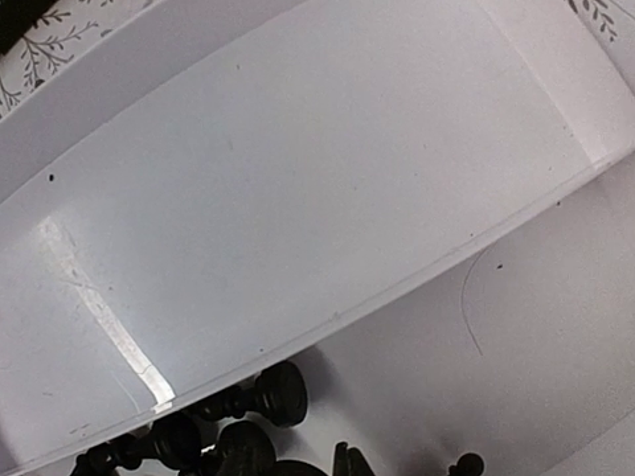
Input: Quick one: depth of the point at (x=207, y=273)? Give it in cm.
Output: 13.8 cm
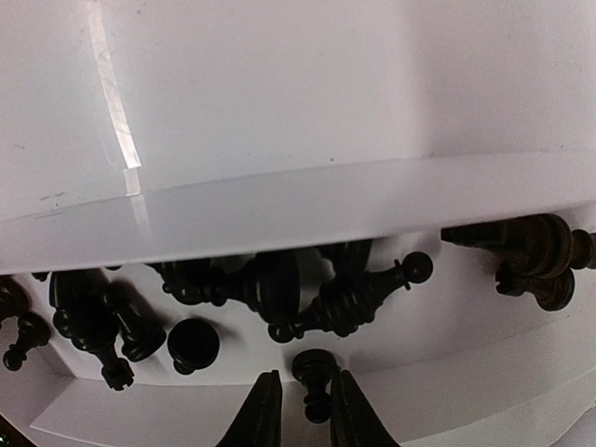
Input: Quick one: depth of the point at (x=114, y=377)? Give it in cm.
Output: 8.6 cm
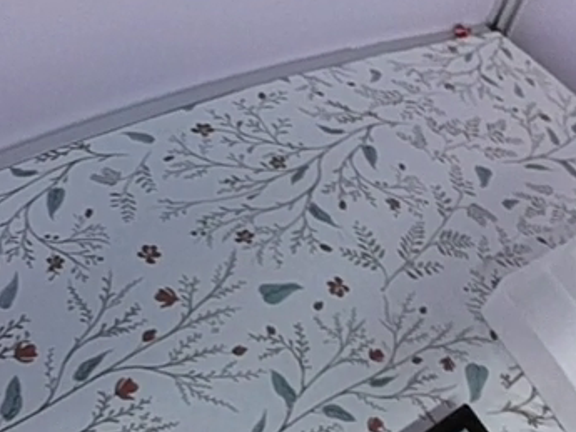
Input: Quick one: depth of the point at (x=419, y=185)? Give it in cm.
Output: 51.1 cm
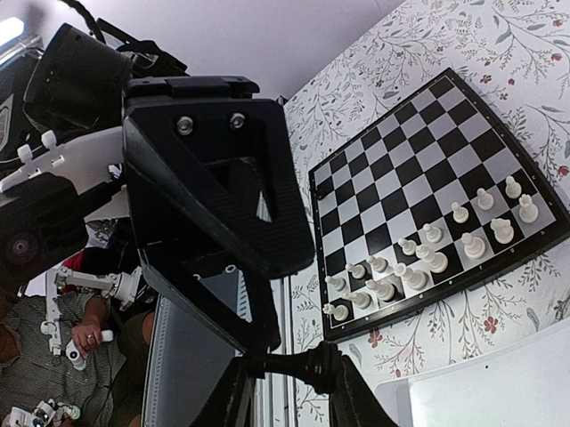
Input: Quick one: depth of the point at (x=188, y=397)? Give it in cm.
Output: 50.9 cm
